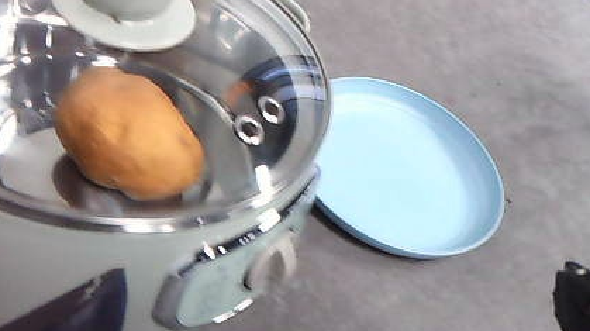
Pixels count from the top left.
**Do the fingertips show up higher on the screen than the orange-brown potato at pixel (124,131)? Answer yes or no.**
No.

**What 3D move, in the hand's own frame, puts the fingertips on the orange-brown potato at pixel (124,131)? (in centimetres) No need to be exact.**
Left: 12 cm, down: 4 cm, forward: 23 cm.

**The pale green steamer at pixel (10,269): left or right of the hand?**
Left.

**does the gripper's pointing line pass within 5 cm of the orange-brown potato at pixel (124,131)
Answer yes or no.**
No.

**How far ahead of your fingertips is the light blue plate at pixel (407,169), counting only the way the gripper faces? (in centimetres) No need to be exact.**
42 cm.

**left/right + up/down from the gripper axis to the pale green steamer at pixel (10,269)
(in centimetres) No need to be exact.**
Left: 15 cm, down: 8 cm.

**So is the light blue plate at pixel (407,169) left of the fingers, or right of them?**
Right.

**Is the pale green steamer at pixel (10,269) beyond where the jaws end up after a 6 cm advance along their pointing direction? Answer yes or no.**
Yes.

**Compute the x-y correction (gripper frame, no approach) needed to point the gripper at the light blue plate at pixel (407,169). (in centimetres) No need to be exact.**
Right: 6 cm, down: 14 cm.

